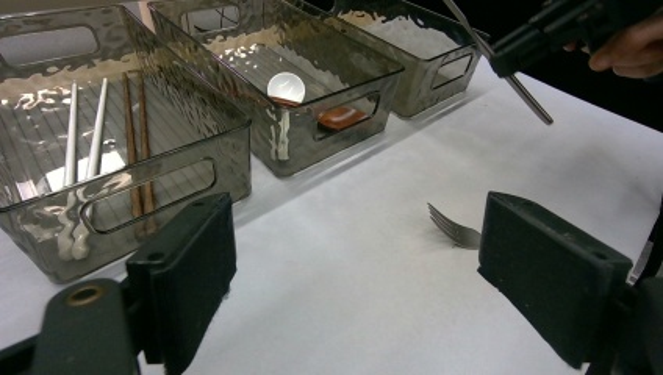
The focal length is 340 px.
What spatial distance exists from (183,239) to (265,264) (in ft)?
0.61

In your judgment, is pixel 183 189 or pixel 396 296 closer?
pixel 396 296

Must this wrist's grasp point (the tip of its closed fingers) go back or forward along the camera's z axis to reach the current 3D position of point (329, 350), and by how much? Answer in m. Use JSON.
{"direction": "forward", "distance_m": 0.101}

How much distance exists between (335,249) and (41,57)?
374 millimetres

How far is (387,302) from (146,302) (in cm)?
20.3

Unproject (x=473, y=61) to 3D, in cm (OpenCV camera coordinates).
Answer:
(18.6, -16.6, 44.3)

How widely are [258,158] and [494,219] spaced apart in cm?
26.5

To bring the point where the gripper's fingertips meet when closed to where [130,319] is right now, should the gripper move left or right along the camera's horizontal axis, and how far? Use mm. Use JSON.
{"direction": "left", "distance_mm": 45}

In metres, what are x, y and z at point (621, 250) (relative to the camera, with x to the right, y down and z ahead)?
(0.265, 0.057, 0.307)

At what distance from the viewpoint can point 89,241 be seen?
21.2 centimetres

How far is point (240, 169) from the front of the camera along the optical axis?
0.868 ft

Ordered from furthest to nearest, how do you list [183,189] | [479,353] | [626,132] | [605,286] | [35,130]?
[626,132]
[35,130]
[183,189]
[479,353]
[605,286]

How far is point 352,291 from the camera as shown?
0.24 metres

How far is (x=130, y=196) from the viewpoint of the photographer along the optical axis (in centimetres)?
27.0

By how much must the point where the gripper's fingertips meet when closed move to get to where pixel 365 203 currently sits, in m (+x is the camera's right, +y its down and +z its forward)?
(0.021, 0.007, 0.193)

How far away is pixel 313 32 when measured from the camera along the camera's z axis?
0.42 meters

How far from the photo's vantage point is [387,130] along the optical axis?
0.39m

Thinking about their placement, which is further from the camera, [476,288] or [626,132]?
[626,132]

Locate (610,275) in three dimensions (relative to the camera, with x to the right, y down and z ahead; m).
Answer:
(0.051, 0.016, 0.062)

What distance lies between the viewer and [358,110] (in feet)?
1.09

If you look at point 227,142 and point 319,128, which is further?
point 319,128

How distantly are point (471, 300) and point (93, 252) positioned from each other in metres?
0.27

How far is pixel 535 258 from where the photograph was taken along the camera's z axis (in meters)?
0.08

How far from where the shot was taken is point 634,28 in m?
0.25

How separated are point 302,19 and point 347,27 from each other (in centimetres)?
6.5

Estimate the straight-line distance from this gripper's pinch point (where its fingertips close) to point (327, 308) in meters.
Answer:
0.14

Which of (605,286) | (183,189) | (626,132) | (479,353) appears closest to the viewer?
(605,286)
